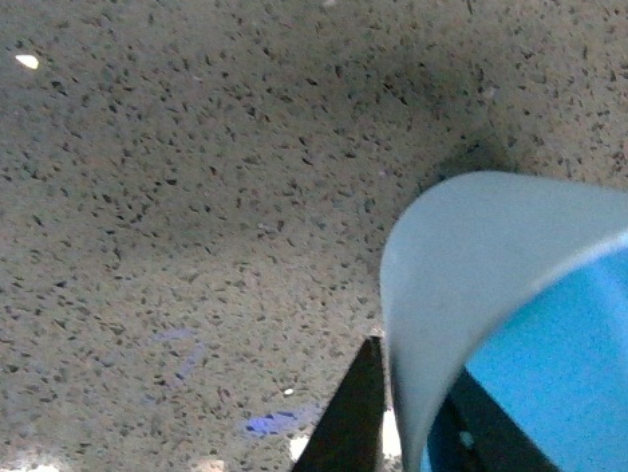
Pixel [18, 180] sits 15 cm from the camera.
The picture puts pixel [79, 103] at a depth of 15 cm.
Pixel [145, 377] lies at roughly 15 cm from the camera.
Between pixel [52, 364] and pixel [79, 103], the distance is 7 cm.
The z-distance from the camera to pixel [287, 436] is 16 cm.
Pixel [322, 319] lies at roughly 16 cm from the camera.
Straight-line distance, pixel [422, 70] to pixel [322, 319]: 8 cm.
